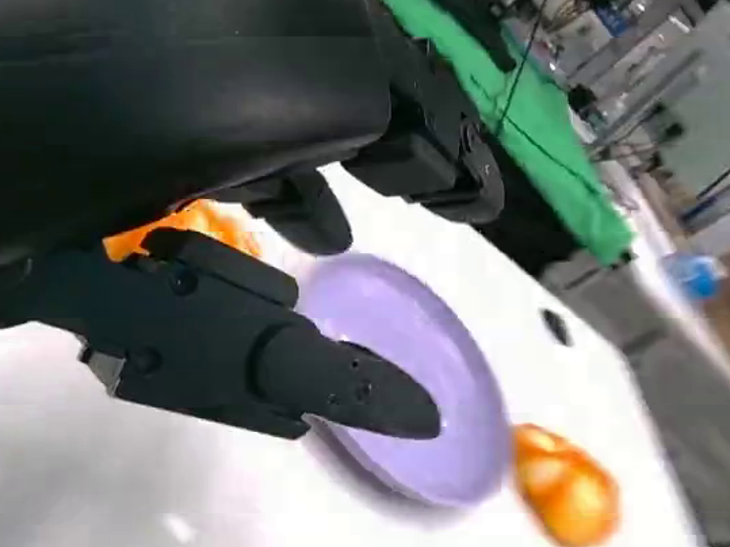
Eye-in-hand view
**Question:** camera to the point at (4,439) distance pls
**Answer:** 21.2 cm.

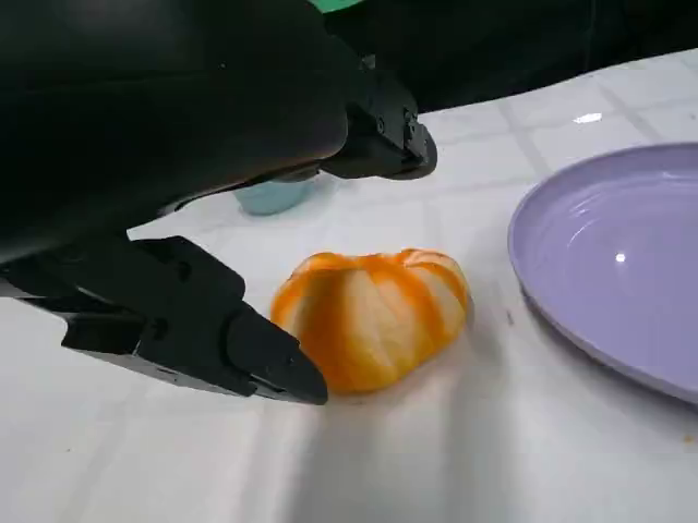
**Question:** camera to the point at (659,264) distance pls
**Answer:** 22.8 cm.

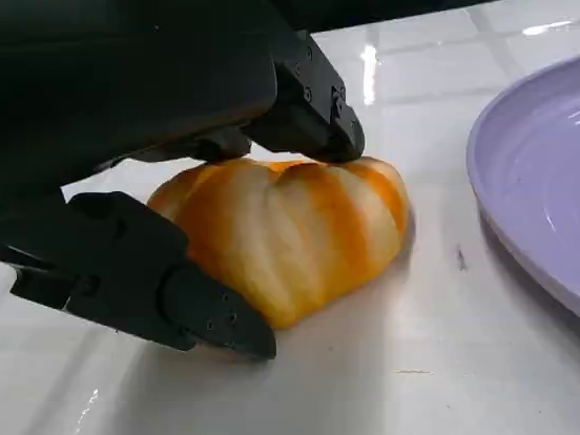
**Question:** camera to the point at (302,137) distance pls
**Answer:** 12.5 cm.

